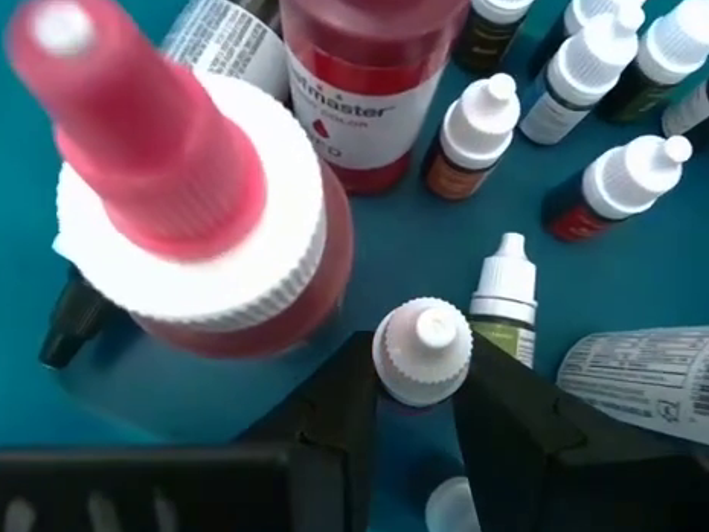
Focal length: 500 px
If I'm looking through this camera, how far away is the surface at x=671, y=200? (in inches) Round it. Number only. 6
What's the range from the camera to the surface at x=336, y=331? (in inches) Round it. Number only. 6
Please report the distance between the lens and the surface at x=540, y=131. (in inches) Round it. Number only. 6
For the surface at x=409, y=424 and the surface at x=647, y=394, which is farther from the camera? surface at x=409, y=424
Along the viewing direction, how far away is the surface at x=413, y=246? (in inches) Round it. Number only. 6
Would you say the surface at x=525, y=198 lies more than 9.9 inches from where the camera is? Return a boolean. false
